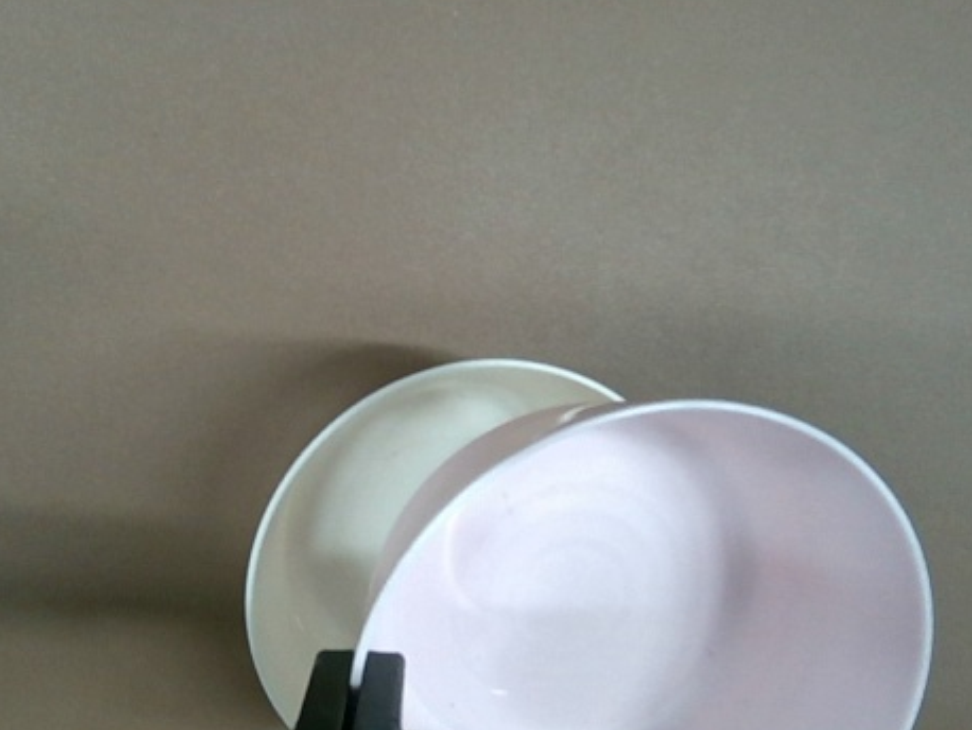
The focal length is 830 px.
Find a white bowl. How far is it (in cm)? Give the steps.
Pixel: (334, 508)
Opposite edges: (248, 635), (523, 361)
Apparent span = √((523 − 248)² + (635 − 361)²) = 388 px
Real span ≈ 10.8 cm
Depth = focal length × real span ÷ apparent span = 830 × 10.8 ÷ 388 = 23.1 cm
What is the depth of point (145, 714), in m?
0.23
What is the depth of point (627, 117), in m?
0.23
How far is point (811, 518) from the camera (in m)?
0.17
